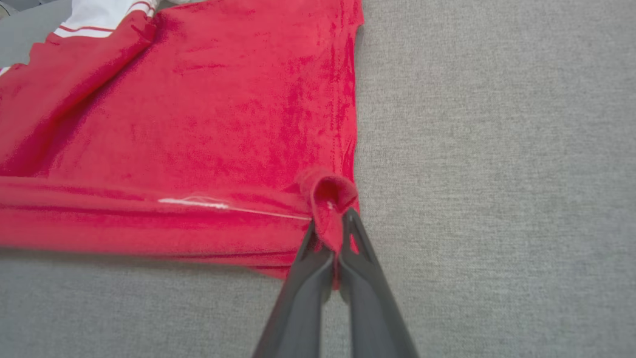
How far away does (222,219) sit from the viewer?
0.584ft

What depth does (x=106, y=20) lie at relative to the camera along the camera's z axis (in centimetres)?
30.3

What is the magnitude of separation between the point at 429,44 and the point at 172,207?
0.204 m

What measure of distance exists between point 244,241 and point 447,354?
0.386 feet

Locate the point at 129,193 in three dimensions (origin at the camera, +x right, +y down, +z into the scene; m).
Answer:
(-0.123, 0.010, 0.196)

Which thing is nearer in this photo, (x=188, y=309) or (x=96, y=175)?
(x=188, y=309)

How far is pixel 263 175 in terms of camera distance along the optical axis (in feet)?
0.629

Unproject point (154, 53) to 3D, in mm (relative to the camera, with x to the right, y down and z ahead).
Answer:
(-146, -112, 271)

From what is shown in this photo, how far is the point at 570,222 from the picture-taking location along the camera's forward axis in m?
0.145

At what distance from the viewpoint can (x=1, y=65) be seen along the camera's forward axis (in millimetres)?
351

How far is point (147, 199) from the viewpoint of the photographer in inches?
7.54

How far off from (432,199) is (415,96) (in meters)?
0.071

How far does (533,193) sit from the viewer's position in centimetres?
15.4

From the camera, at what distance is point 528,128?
0.555 ft

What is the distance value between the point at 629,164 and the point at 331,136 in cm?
16.3

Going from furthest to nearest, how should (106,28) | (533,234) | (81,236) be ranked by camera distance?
(106,28)
(81,236)
(533,234)

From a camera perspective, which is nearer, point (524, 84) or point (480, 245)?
point (480, 245)

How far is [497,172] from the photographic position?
0.163 metres

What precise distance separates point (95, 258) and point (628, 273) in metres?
0.306

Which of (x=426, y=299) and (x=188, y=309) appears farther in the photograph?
(x=188, y=309)

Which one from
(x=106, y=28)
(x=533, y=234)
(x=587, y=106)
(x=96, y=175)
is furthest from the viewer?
(x=106, y=28)

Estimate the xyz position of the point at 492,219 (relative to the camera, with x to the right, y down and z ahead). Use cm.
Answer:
(9.2, 2.1, 15.4)

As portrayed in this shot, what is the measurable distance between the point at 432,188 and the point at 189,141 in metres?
0.168
